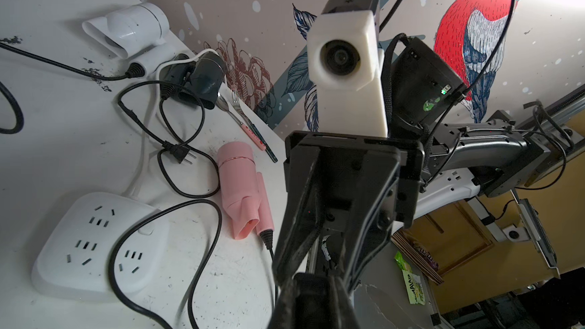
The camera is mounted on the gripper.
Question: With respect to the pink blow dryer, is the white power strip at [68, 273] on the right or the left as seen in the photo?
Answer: Left

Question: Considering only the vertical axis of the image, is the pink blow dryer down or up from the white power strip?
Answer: Up

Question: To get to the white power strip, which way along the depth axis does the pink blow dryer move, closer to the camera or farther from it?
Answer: Closer

